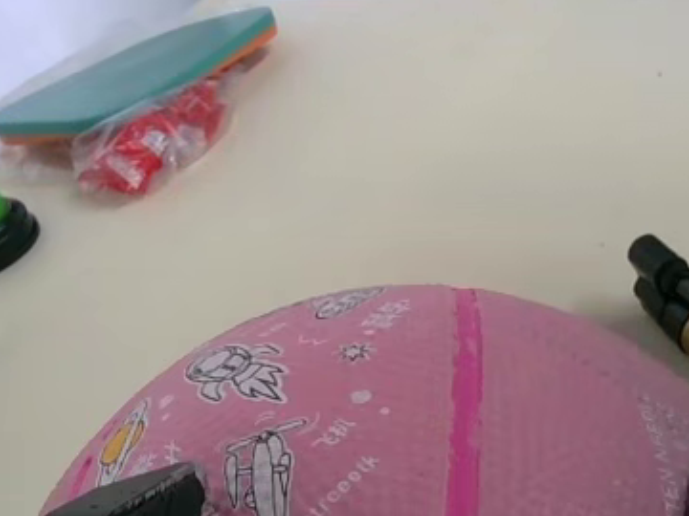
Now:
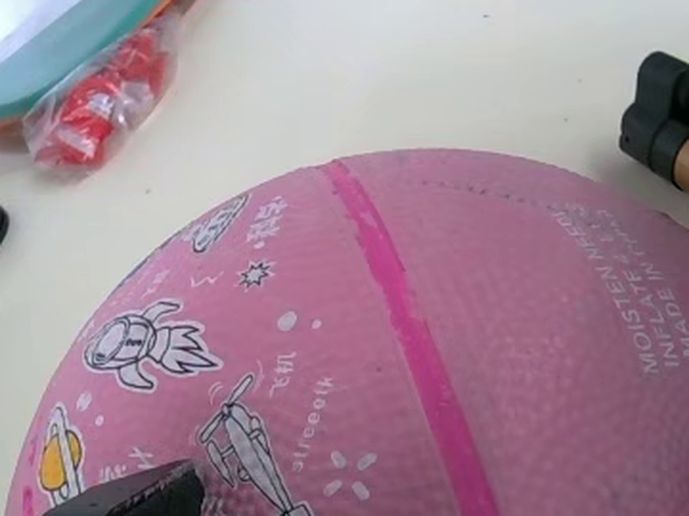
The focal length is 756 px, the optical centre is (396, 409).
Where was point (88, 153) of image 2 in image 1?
[134, 184]
